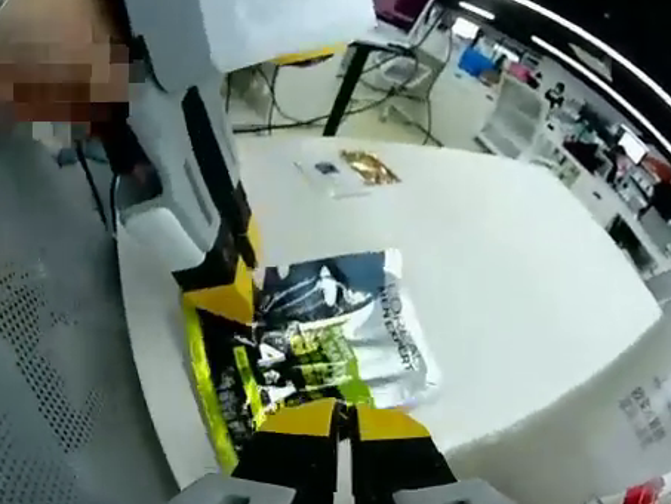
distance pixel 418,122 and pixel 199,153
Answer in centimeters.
310.9 cm
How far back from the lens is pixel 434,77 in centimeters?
255.4 cm
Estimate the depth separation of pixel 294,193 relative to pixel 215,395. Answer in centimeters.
14.5 cm
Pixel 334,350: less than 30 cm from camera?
Yep
